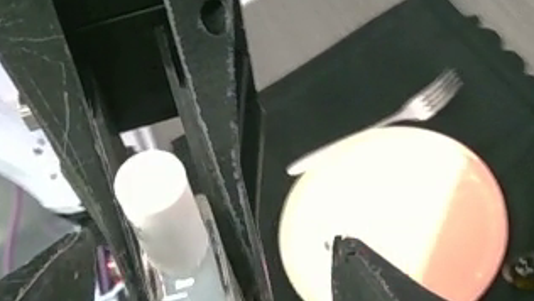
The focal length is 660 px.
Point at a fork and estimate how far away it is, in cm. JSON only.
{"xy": [428, 102], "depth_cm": 67.4}
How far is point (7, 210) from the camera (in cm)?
85.8
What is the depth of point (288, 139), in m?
0.726
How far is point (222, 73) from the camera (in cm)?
17.5
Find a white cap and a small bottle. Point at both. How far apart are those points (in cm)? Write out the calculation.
White cap: at (154, 191), depth ≈ 14.2 cm
Small bottle: at (191, 291), depth ≈ 16.6 cm
Gap in the image plane ≈ 2.7 cm
Depth gap = 16.6 − 14.2 = 2.4 cm
Distance = √(gap in the image plane² + depth gap²) = √(2.7² + 2.4²) = 3.6 cm
